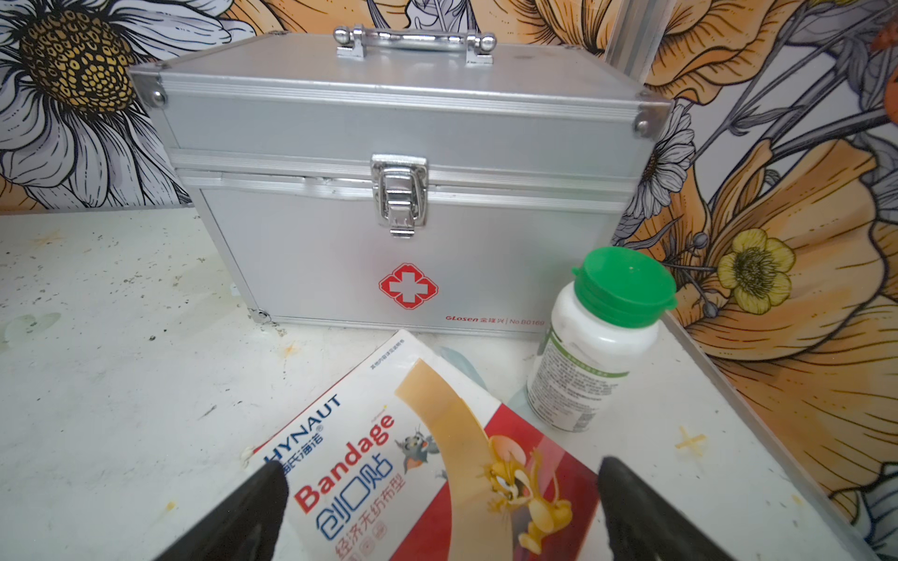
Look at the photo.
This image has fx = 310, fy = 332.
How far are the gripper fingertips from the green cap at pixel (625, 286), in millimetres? About 107 mm straight-line.
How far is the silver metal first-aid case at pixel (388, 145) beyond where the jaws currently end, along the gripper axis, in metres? I'd say 0.110 m.
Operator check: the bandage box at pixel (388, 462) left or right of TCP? Left, judging by the image.
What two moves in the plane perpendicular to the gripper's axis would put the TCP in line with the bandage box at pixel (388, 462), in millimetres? Move the gripper 25 mm left and 42 mm down.
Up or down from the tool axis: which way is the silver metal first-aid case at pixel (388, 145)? You'd move up.
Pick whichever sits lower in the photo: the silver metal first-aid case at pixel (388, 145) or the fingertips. The fingertips are lower in the photo.
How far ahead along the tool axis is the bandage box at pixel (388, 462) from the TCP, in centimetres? I'd say 3.5 cm.
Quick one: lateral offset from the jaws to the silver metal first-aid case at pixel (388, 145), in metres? Close to 0.028 m left.
